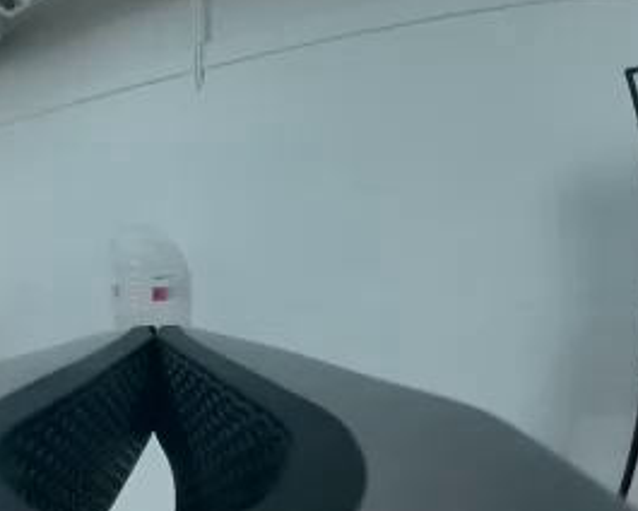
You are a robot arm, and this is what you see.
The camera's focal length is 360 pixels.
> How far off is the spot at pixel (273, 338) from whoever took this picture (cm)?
148
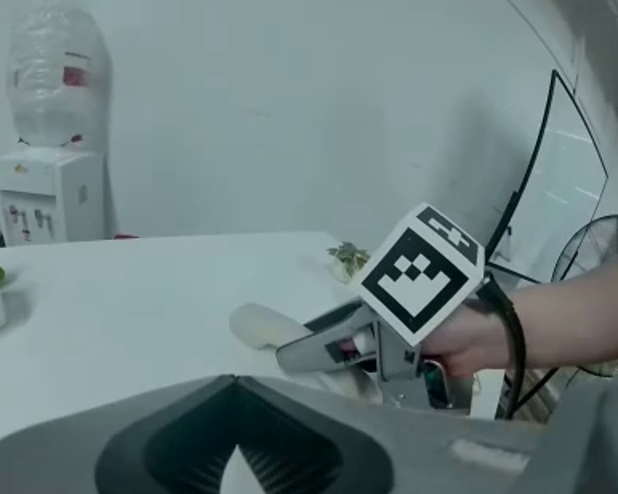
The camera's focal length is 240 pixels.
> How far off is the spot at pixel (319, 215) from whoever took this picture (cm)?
102
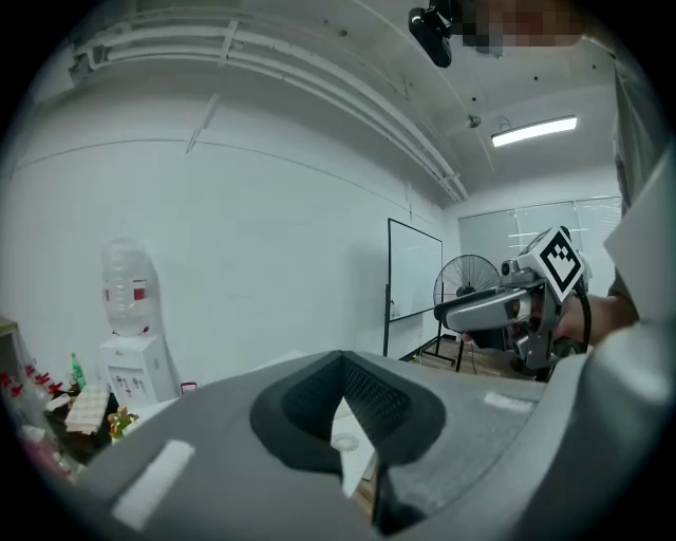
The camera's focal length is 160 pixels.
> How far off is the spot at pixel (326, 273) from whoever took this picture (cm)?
127
